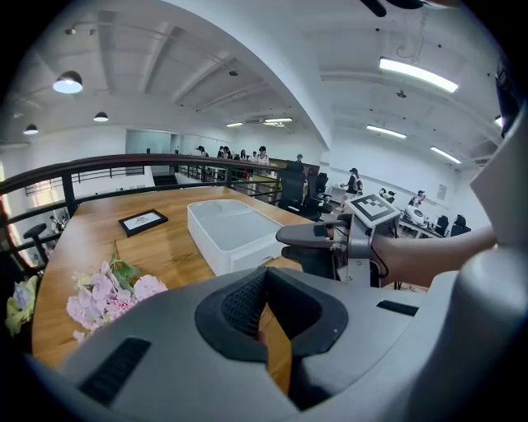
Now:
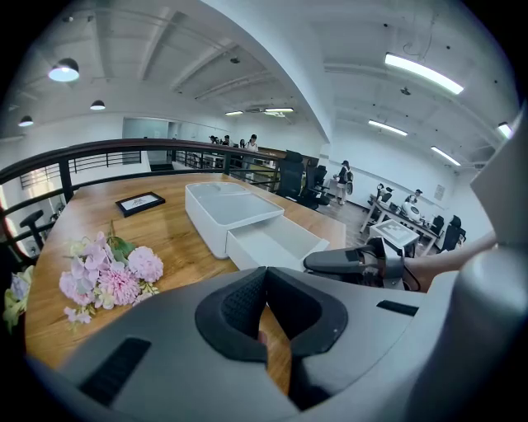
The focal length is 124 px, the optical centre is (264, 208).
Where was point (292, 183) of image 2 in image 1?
[294, 192]
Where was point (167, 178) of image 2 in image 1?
[170, 193]
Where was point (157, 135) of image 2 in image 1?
[160, 147]
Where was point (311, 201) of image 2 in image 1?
[314, 210]
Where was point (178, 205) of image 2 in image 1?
[181, 223]
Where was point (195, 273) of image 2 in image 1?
hidden
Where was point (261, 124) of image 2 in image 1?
[261, 135]
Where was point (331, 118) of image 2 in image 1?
[329, 125]
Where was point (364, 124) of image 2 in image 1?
[362, 129]
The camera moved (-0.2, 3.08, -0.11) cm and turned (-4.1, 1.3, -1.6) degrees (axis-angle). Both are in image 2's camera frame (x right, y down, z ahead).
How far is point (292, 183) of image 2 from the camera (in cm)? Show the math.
Same point in image 1: (294, 192)
Lens distortion: small
Without the rotation = (294, 192) rotated by (4.1, -1.3, 1.6) degrees = (292, 184)
Shift in y = 184 − 183 = 1 px, too small to triangulate
Depth ≈ 201.7 cm
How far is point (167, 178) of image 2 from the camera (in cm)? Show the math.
Same point in image 1: (170, 193)
Lens distortion: too large to triangulate
Depth ≈ 62.5 cm
